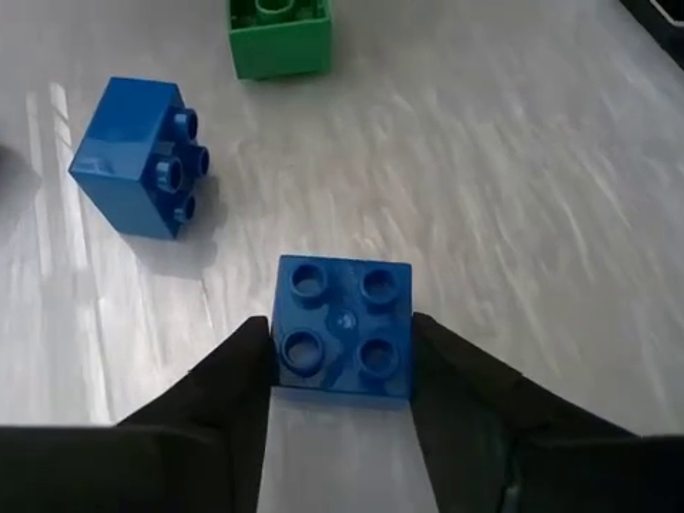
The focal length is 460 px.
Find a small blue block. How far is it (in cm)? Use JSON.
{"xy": [344, 298], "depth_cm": 10.4}
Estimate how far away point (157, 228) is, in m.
0.13
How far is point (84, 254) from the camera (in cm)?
13.9
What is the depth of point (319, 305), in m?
0.10
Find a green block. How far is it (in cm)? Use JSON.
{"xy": [278, 27], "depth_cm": 14.2}
